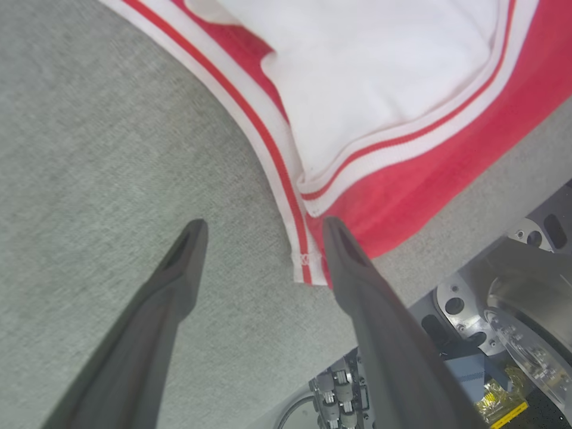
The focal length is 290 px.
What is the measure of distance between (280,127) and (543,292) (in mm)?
395

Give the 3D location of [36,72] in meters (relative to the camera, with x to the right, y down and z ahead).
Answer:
(-0.096, -0.054, 0.104)

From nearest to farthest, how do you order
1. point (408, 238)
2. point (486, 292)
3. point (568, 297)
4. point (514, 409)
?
point (408, 238) → point (568, 297) → point (486, 292) → point (514, 409)

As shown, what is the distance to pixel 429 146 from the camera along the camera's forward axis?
11.4cm

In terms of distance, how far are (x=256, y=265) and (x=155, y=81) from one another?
0.090 meters

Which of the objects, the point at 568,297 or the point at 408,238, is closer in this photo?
the point at 408,238

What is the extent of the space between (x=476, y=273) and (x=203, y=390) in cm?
42.3

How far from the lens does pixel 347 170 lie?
0.110 meters

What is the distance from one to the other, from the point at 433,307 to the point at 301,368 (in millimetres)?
336

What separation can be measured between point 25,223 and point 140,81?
3.06 inches

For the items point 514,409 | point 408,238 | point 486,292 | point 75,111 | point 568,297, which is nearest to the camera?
point 75,111

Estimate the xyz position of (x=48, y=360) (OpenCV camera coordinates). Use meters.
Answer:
(-0.115, 0.071, 0.136)

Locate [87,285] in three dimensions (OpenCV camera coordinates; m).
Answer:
(-0.089, 0.032, 0.129)

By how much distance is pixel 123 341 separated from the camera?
0.062 metres

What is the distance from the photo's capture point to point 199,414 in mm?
166

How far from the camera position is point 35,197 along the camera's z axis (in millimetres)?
115

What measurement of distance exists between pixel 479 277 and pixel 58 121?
1.652 ft

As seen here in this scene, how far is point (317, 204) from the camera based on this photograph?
0.115 metres

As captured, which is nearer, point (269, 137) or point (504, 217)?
point (269, 137)

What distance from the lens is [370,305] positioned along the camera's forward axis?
0.072 metres

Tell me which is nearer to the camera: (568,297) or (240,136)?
(240,136)

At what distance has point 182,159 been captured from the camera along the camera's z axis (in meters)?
0.120

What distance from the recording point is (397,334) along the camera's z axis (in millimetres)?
64
